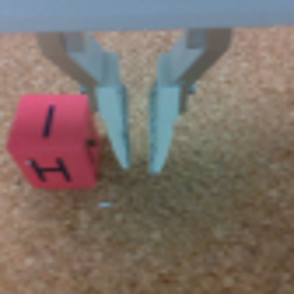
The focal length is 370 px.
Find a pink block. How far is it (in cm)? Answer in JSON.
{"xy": [54, 141], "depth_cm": 16.7}
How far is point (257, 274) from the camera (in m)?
0.17
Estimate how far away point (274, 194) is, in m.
0.19
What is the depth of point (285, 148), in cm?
20.2
